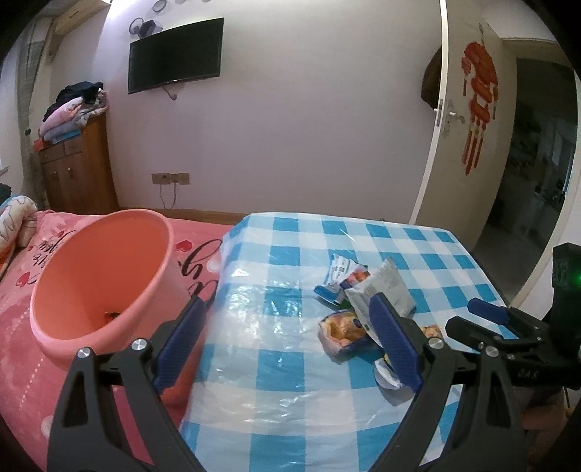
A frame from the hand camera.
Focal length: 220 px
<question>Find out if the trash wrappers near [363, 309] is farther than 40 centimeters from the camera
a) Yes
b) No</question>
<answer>b</answer>
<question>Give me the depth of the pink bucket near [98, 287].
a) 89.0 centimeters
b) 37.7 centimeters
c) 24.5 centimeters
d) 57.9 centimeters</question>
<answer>c</answer>
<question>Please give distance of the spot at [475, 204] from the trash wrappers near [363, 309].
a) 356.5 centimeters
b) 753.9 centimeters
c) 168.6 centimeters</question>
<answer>c</answer>
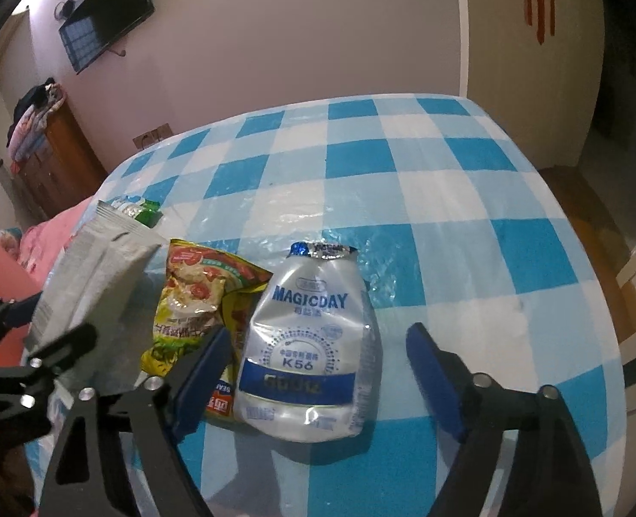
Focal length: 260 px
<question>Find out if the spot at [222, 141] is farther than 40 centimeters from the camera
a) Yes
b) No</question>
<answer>b</answer>
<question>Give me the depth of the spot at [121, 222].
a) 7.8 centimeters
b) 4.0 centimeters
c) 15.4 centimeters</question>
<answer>c</answer>
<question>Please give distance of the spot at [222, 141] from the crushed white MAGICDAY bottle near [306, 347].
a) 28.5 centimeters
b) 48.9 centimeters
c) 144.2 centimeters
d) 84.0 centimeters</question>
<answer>a</answer>
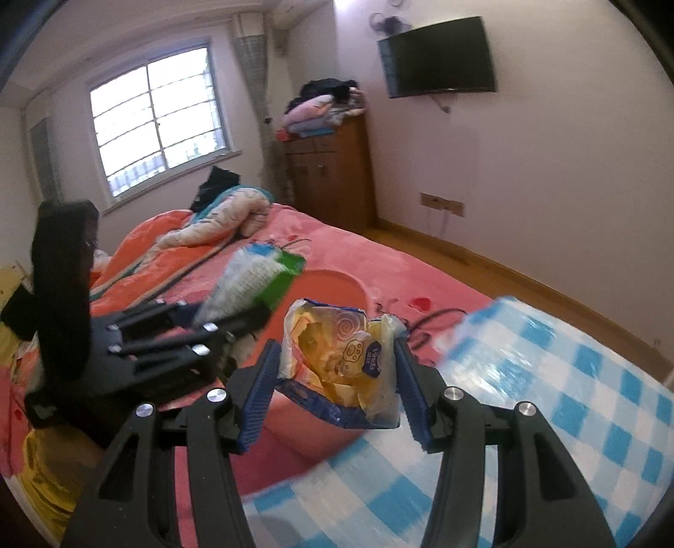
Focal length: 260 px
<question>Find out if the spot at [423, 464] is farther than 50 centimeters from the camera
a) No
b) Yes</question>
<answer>a</answer>
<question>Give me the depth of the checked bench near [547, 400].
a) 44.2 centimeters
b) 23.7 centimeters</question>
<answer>b</answer>
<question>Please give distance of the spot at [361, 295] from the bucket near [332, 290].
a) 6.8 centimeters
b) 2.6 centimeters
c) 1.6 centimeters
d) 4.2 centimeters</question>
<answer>a</answer>
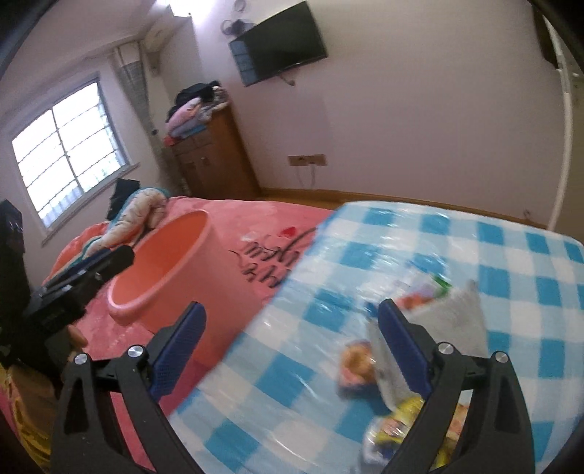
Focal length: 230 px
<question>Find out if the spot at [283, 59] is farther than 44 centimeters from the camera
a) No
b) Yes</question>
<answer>b</answer>
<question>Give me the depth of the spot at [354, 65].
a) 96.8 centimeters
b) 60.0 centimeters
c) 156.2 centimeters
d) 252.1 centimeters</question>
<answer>a</answer>
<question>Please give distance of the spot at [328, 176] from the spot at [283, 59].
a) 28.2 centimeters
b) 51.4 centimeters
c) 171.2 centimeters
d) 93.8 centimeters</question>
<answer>d</answer>
